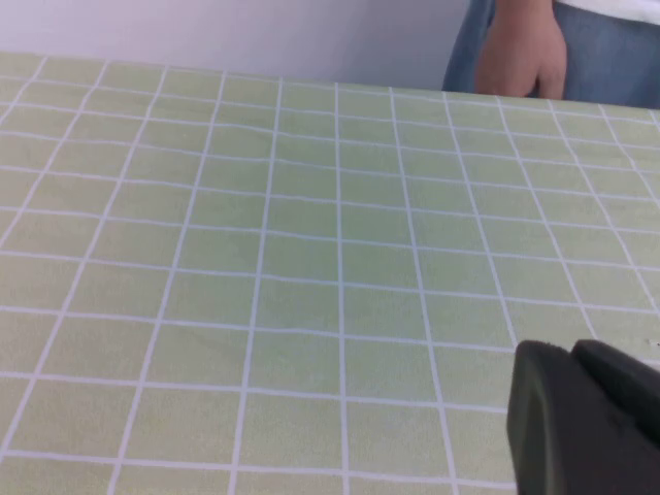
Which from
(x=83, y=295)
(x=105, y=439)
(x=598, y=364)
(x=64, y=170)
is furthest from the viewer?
(x=64, y=170)

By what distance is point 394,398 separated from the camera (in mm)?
339

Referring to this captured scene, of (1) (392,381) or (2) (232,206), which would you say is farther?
(2) (232,206)

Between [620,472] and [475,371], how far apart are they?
11.65 inches

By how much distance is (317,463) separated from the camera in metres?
0.31

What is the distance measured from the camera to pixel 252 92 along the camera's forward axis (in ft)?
1.89

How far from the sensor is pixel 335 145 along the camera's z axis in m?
0.52

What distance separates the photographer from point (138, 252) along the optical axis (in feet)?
1.34

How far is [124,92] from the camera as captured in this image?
22.03 inches

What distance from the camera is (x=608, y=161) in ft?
1.76

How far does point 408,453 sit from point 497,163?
28.9cm

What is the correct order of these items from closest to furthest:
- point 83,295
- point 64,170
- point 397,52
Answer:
point 83,295 < point 64,170 < point 397,52

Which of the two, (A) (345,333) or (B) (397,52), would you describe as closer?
(A) (345,333)

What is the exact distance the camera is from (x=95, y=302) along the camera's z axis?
373 millimetres

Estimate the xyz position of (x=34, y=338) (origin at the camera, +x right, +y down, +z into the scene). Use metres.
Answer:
(-0.163, 0.046, 0.351)

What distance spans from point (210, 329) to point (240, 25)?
0.55m

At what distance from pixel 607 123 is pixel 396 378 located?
37.4 centimetres

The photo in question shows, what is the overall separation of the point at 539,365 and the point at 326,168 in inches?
16.01

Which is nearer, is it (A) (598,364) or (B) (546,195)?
(A) (598,364)

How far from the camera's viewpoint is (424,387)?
347 mm

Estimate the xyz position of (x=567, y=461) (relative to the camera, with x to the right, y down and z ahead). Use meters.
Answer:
(0.028, 0.024, 0.073)

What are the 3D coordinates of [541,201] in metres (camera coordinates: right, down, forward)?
(0.168, -0.042, 0.487)

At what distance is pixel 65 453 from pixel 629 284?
0.36 meters
